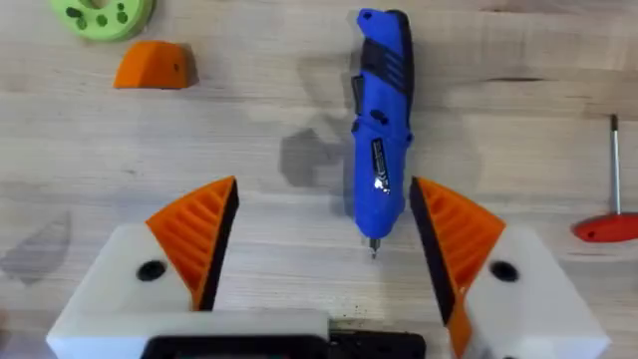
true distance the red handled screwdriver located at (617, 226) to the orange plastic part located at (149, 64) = 0.449 m.
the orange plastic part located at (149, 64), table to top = 0.087 m.
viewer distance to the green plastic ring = 0.323 m.
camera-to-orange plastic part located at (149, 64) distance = 0.277 m.
